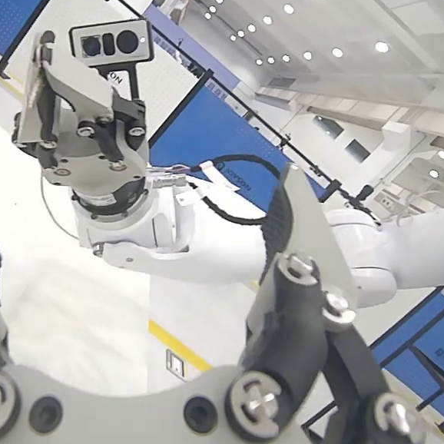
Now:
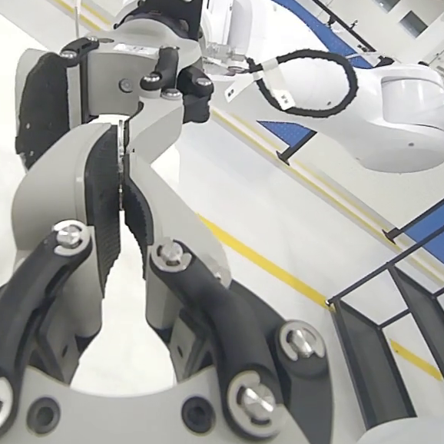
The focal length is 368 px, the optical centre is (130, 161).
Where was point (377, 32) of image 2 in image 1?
[325, 157]
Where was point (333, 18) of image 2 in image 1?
[283, 142]
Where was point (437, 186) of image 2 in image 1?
[394, 303]
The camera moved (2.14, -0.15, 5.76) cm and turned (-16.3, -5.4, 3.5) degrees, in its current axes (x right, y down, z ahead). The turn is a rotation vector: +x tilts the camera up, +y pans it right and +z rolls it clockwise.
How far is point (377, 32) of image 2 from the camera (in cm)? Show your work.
Same point in image 1: (325, 157)
Lens distortion: too large to triangulate
Depth by eye ≈ 547.7 cm
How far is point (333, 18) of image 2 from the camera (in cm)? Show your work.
Same point in image 1: (283, 142)
Lens distortion: small
Without the rotation = (283, 142) rotated by (16.3, 5.4, -3.5) degrees = (332, 17)
Shift in x = 332 − 333 = -1 px, too small to triangulate
Depth by eye ≈ 284.5 cm
